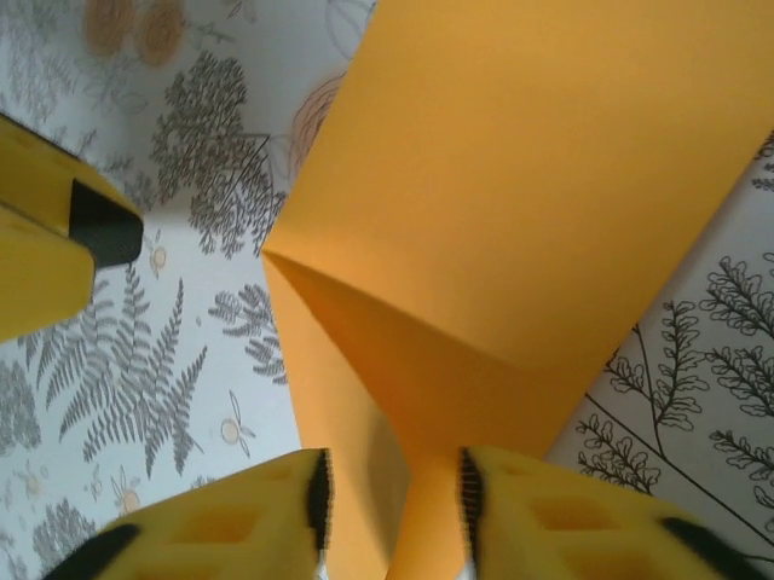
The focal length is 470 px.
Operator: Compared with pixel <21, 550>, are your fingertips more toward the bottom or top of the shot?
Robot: top
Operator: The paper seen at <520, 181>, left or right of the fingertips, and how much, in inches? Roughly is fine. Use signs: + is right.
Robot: 1
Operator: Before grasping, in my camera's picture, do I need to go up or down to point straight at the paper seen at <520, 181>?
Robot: up
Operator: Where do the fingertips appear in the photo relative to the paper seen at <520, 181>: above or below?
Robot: below
